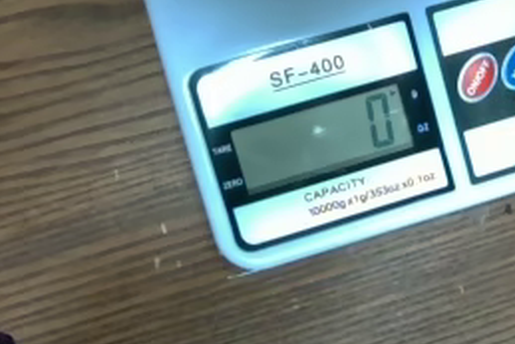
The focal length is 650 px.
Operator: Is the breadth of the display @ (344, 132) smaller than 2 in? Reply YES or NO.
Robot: YES
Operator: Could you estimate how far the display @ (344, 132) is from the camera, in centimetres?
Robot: 19.5 cm.
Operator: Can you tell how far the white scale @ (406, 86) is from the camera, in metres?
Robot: Approximately 0.196 m.
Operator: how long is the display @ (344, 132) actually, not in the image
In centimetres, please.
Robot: I make the display @ (344, 132) about 5.1 cm.
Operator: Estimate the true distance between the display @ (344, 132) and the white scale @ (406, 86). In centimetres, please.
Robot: Estimated: 2.3 cm.
